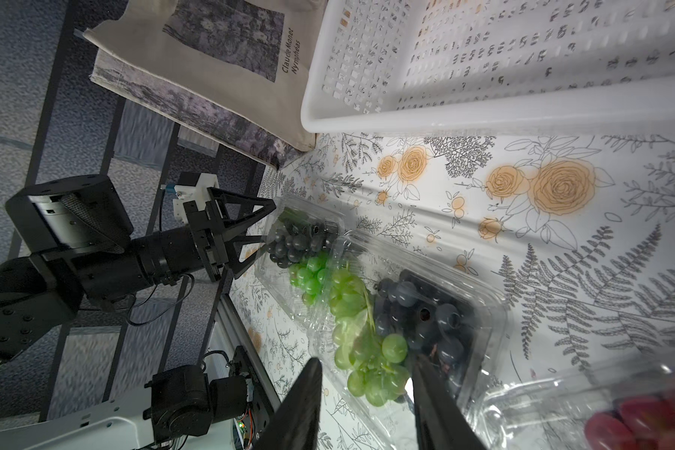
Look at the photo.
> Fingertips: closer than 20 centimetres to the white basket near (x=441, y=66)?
Nope
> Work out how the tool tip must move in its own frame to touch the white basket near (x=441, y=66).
8.5 centimetres to the right; 11.2 centimetres up; 26.7 centimetres forward
